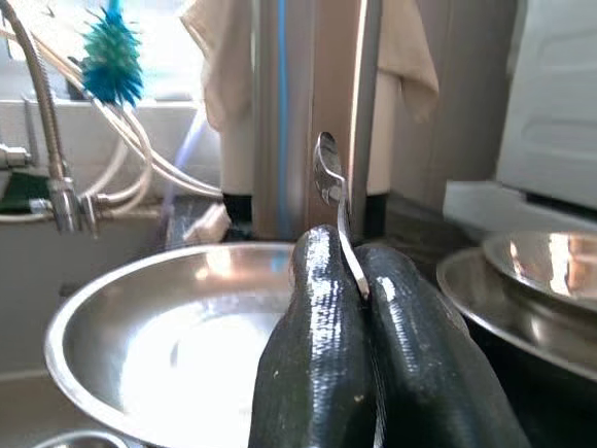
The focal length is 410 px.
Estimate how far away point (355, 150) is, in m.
0.364
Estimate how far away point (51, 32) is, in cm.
49.4
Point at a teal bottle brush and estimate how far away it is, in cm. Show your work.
Location: (110, 66)
Edge pixels: (86, 55), (138, 51)
Span in the image = sqrt((138 - 86)^2 + (55 - 51)^2) = 52 px
True span ≈ 4.8 cm
Depth = focal length * true span / span in the image = 410 * 4.8 / 52 = 37.8 cm
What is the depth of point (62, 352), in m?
0.167
